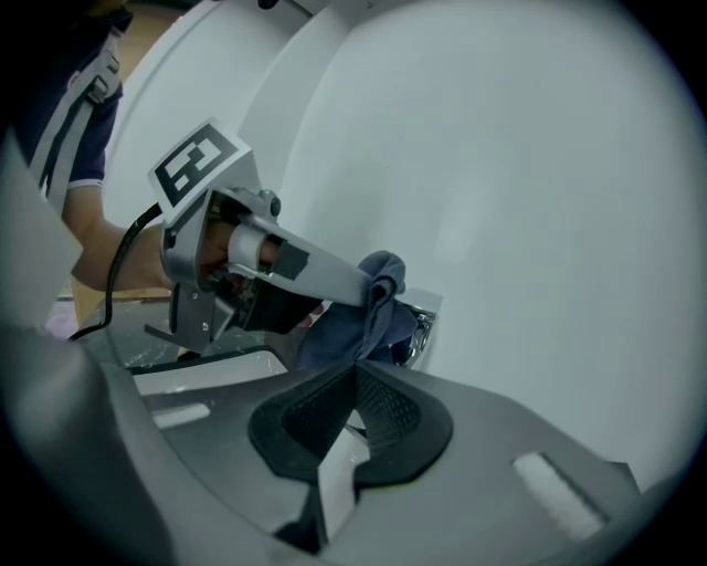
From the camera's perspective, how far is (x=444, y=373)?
0.219m

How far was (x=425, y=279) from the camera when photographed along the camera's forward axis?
0.800ft

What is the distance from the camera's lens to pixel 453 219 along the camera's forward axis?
0.717 ft

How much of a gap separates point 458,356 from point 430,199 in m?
0.245

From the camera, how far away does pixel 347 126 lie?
0.341 meters

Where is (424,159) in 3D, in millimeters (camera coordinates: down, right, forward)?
(-207, 120, 240)

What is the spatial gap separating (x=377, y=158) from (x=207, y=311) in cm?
36.6

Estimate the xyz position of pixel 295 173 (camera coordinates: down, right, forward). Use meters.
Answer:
(-0.342, -0.191, 0.466)

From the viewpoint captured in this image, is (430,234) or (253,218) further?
(430,234)

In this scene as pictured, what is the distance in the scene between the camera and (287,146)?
1.544ft

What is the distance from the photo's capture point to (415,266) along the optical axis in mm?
254

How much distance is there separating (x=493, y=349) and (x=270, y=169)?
2.346 feet

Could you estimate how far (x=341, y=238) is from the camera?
0.347 meters

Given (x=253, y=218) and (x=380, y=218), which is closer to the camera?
(x=253, y=218)

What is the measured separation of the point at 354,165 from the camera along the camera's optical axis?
329 millimetres

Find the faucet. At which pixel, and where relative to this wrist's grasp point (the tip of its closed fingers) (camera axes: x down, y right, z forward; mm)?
[425,326], offset (-2, 84, 63)

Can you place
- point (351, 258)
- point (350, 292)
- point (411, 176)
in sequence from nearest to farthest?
1. point (350, 292)
2. point (411, 176)
3. point (351, 258)

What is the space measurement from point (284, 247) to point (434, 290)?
0.219 meters
